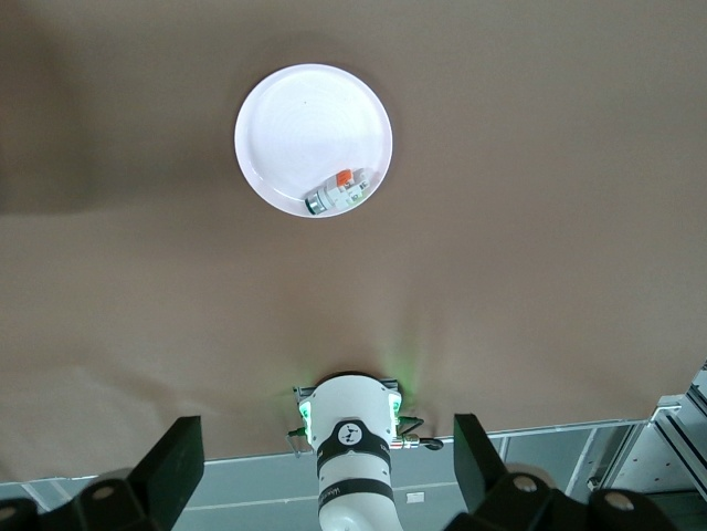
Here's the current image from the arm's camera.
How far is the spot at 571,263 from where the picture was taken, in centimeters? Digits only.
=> 64.3
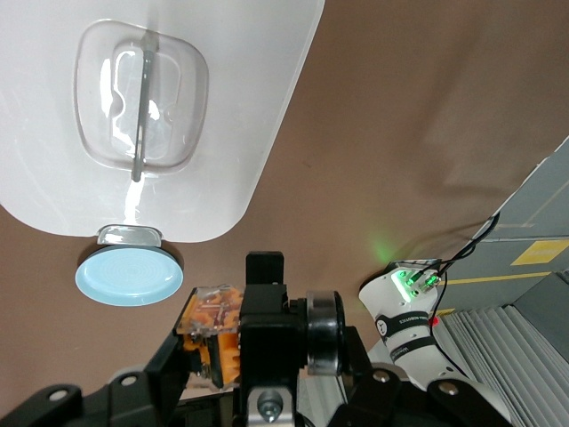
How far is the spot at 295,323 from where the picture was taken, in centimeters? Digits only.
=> 12.9
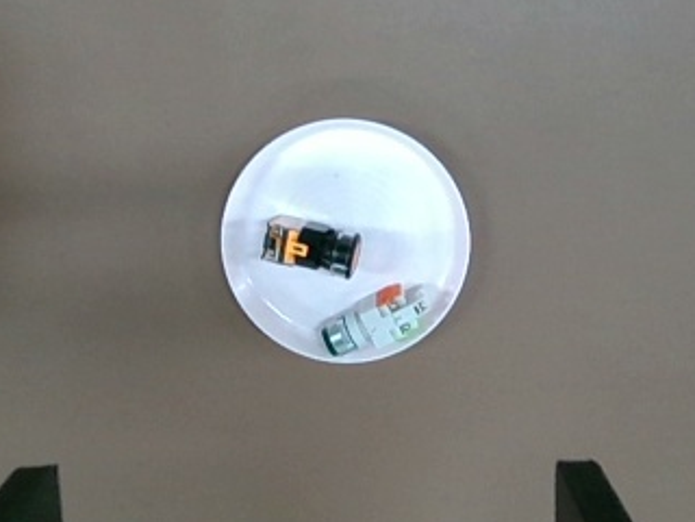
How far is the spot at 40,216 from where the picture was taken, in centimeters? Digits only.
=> 64.8
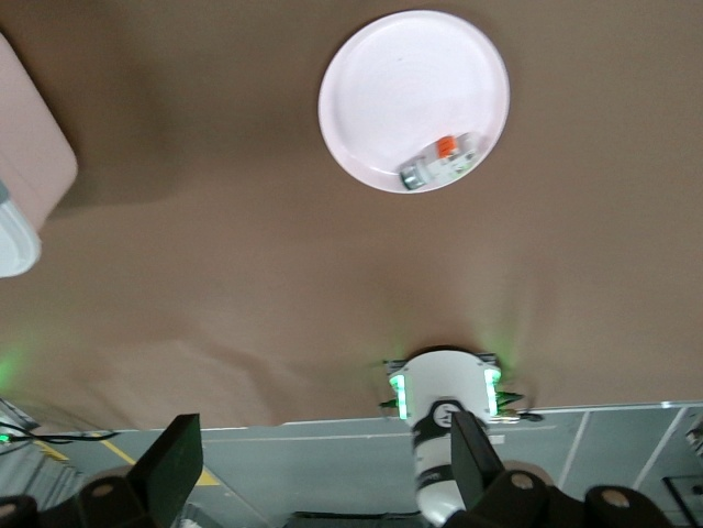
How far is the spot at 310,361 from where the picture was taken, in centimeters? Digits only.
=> 75.1
